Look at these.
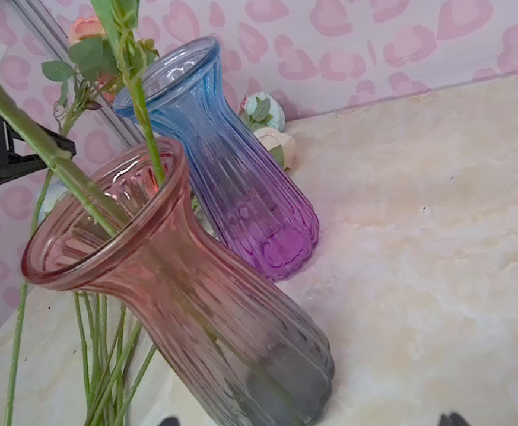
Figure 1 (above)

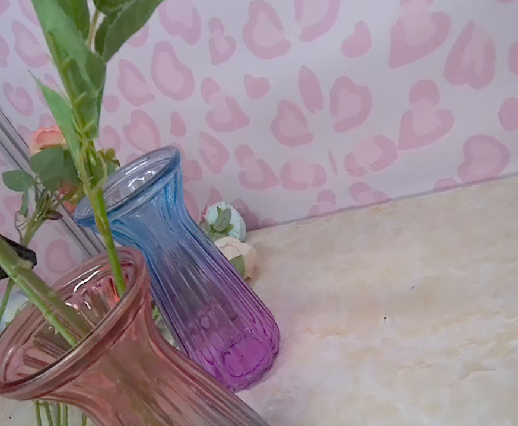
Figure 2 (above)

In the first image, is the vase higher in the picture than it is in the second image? Yes
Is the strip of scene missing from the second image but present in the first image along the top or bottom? Bottom
